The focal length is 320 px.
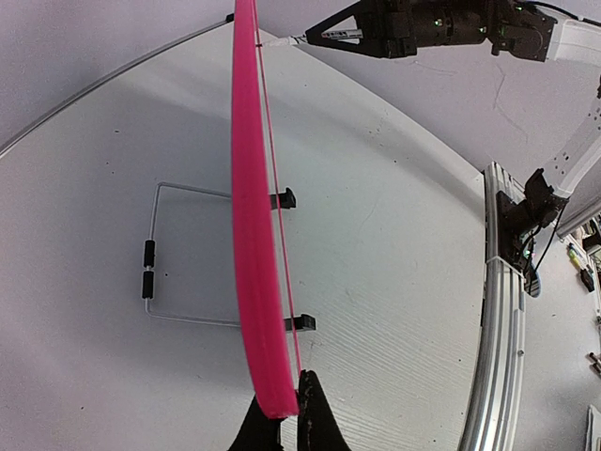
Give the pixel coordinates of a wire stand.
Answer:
[148, 284]

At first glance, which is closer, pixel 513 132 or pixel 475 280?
pixel 475 280

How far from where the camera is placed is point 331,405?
0.966ft

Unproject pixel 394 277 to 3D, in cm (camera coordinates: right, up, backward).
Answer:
(13.8, -7.8, -41.1)

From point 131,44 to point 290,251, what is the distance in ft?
1.490

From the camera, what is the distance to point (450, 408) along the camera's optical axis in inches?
13.09

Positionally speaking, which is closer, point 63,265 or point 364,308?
point 63,265

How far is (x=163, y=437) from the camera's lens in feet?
0.740

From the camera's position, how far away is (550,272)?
0.582m

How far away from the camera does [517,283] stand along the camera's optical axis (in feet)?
1.629

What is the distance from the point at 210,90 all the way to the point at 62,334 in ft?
1.356

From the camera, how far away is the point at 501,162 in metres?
0.666

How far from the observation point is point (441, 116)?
66.0 centimetres

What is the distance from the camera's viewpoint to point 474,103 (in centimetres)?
60.5

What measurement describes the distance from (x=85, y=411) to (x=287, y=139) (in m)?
0.438

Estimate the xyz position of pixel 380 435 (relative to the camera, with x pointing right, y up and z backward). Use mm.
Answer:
(98, -238, -290)

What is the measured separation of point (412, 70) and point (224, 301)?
60.9 centimetres

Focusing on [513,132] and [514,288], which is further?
[513,132]
